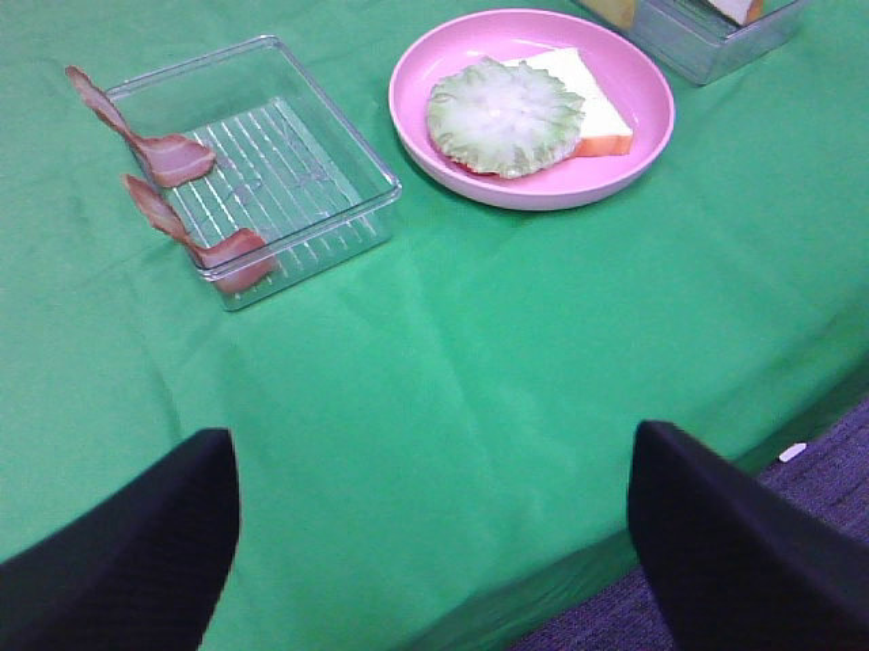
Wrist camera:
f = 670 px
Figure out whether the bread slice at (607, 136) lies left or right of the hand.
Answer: right
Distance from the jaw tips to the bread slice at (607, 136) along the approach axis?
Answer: 391 mm
